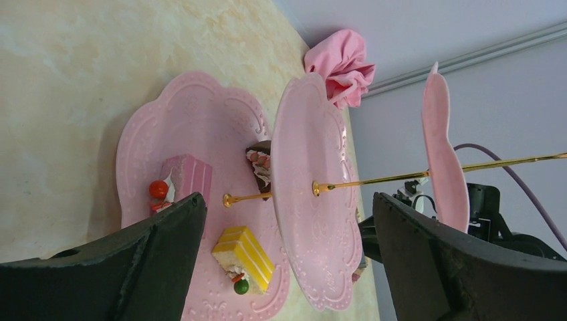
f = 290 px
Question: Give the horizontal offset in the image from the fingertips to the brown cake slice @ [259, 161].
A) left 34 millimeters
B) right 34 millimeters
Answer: A

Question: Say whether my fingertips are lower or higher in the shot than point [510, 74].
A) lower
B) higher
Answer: A

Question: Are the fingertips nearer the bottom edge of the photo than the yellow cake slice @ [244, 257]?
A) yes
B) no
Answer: B

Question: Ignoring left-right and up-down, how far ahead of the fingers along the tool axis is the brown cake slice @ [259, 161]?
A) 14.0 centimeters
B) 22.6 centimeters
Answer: A

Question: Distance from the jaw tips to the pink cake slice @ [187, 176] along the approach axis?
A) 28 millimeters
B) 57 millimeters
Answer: B

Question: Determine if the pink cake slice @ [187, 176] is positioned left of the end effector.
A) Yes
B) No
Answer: A

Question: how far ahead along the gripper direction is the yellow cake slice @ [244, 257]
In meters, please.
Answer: 0.023 meters

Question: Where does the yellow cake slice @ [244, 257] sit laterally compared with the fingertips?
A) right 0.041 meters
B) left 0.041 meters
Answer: B

